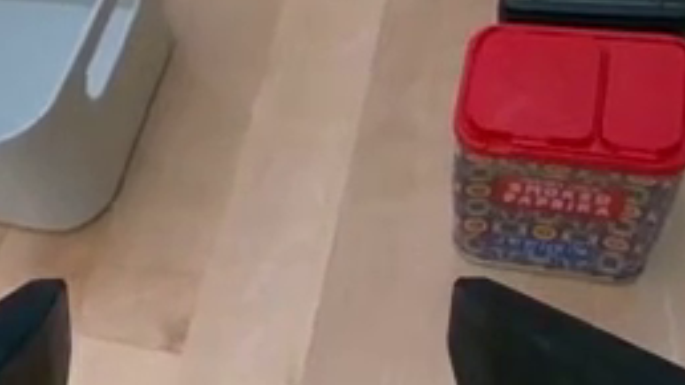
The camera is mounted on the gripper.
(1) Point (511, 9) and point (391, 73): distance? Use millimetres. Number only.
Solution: 97
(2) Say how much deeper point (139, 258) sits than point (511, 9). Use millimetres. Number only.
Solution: 56
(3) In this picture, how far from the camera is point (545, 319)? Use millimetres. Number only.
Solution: 96
